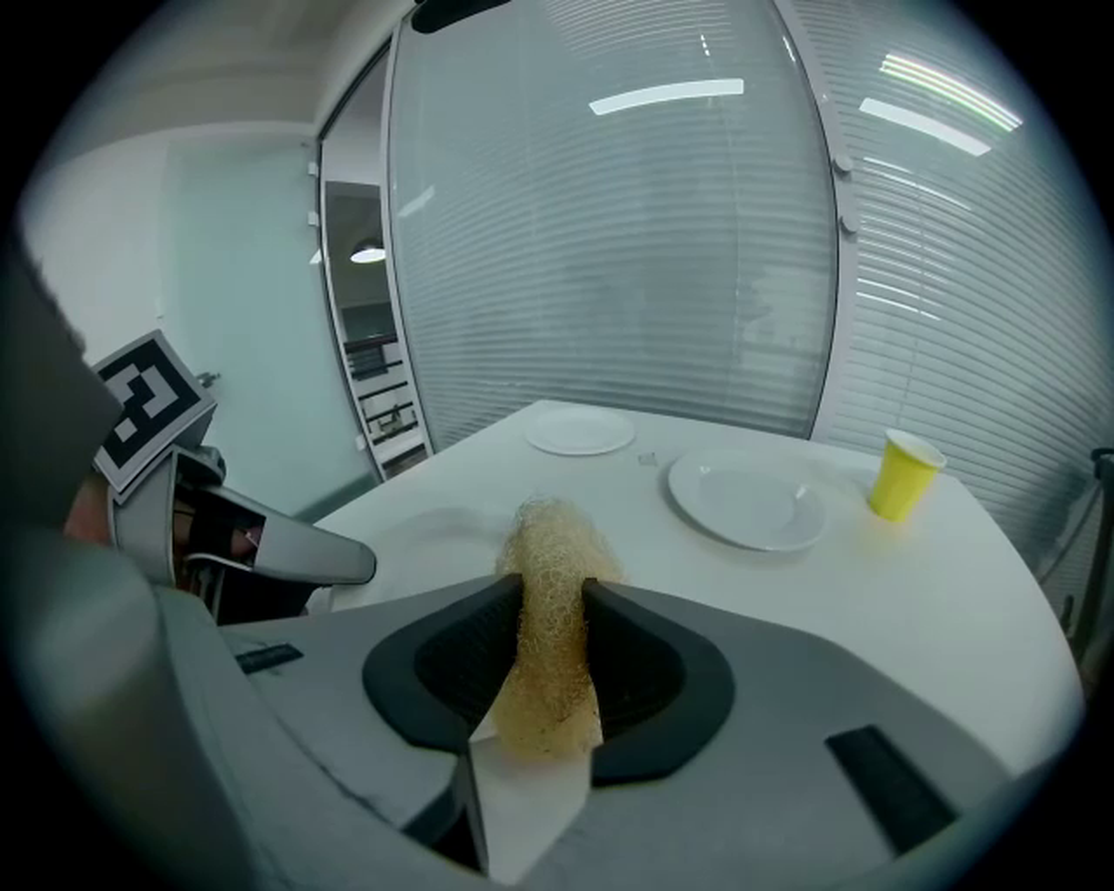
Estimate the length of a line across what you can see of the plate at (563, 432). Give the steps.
Real size ≈ 15.0 cm
Opposite edges: (528, 431), (634, 431)
Size in pixels = 634 − 528 = 106 px
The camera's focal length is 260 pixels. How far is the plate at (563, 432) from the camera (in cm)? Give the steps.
Depth = focal length × real size ÷ size in pixels = 260 × 15.0 ÷ 106 = 36.8 cm
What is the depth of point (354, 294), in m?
2.357
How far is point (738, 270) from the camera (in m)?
0.303
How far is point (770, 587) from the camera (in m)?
0.135
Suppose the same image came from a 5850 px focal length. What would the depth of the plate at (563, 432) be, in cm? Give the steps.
Depth = focal length × real size ÷ size in pixels = 5850 × 15.0 ÷ 106 = 827.8 cm
